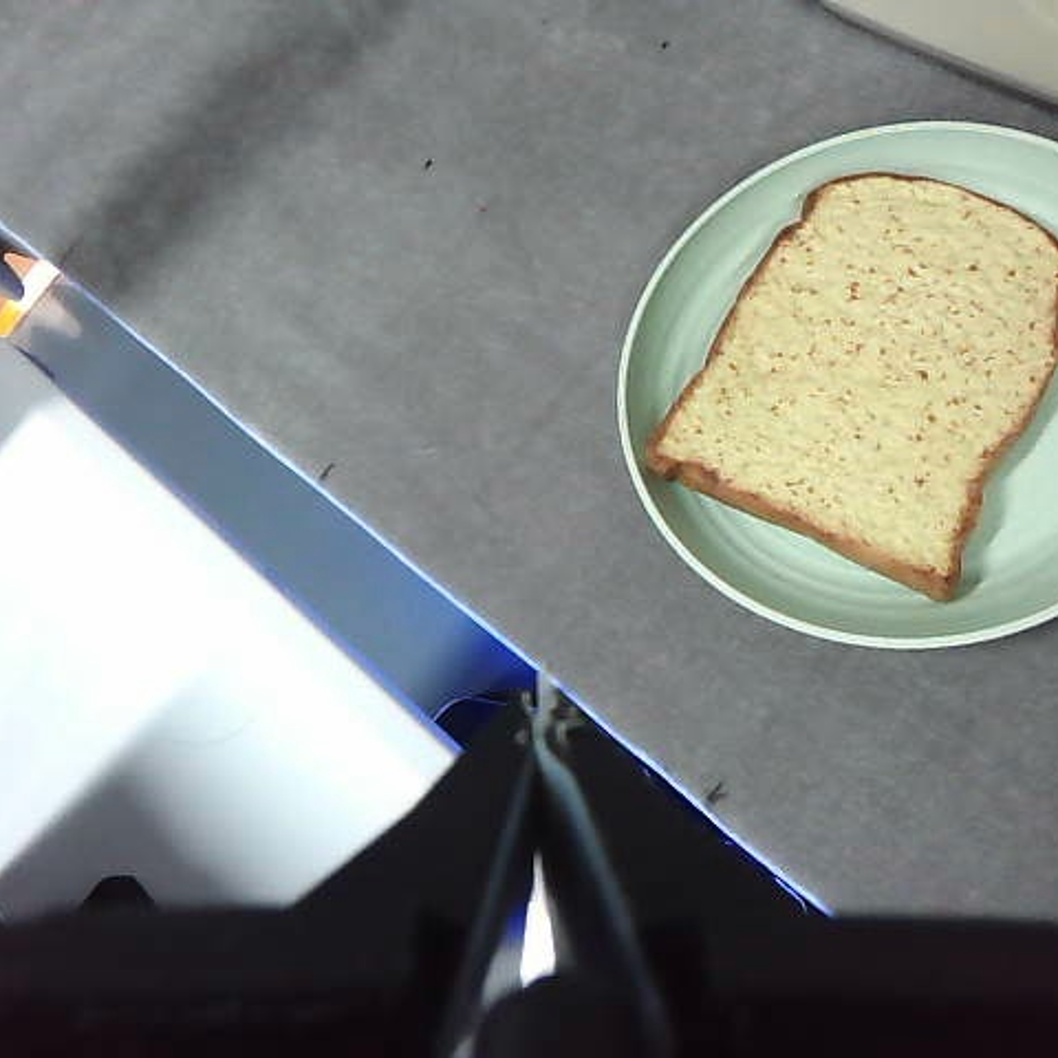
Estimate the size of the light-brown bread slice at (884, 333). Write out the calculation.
Physical size ≈ 14.2 cm
Opposite edges: (795, 531), (952, 185)
Size in the image = √((952 - 795)² + (531 - 185)²) = 380 px
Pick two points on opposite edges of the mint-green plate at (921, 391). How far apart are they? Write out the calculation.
Physical size ≈ 19.5 cm
Opposite edges: (921, 124), (921, 646)
Size in the image = 646 - 124 = 522 px
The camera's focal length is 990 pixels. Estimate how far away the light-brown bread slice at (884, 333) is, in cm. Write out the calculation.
Depth = focal length · physical size / size in the image = 990 · 14.2 / 380 = 37.0 cm
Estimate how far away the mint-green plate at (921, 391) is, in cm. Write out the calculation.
Depth = focal length · physical size / size in the image = 990 · 19.5 / 522 = 37.0 cm
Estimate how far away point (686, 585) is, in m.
0.378
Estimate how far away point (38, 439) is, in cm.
50.0
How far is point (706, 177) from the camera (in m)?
0.424
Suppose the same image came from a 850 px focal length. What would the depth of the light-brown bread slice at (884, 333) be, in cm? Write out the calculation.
Depth = focal length · physical size / size in the image = 850 · 14.2 / 380 = 31.8 cm
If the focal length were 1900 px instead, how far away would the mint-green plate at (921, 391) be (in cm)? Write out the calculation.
Depth = focal length · physical size / size in the image = 1900 · 19.5 / 522 = 71.0 cm
